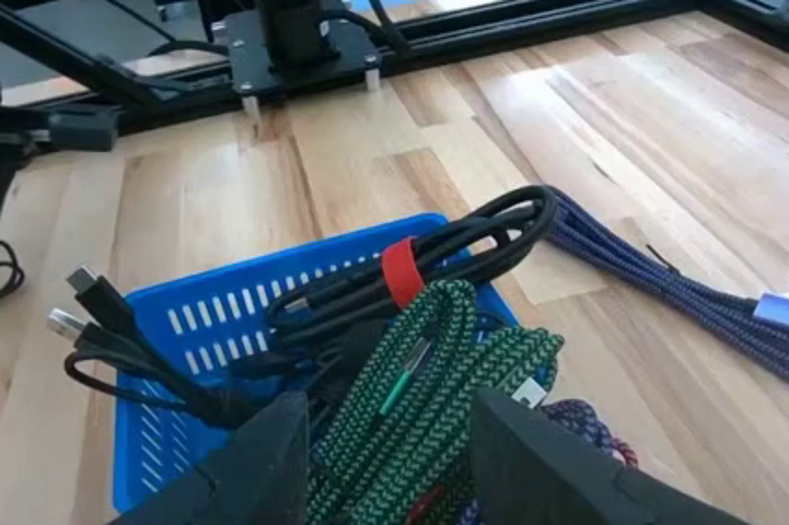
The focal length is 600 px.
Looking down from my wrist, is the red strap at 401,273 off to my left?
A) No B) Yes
A) No

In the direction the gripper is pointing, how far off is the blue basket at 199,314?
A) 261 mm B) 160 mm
B) 160 mm

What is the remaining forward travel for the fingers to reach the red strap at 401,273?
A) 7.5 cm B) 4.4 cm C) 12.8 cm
C) 12.8 cm

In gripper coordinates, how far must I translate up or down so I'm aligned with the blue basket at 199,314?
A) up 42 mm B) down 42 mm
B) down 42 mm

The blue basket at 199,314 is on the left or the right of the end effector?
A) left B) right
A) left

